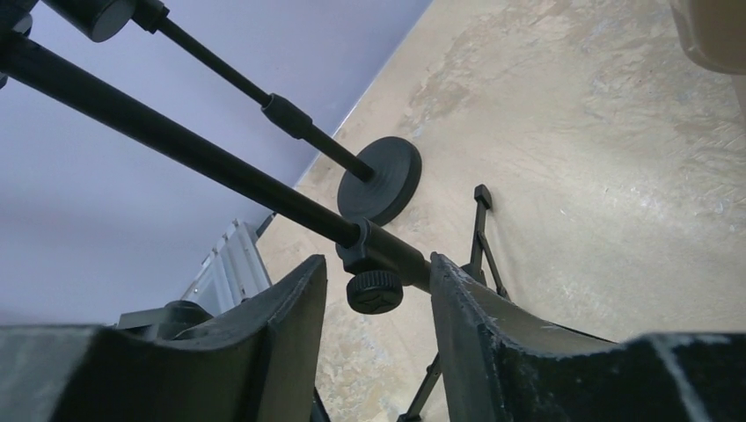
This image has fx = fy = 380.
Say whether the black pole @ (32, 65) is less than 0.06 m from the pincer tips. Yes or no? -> no
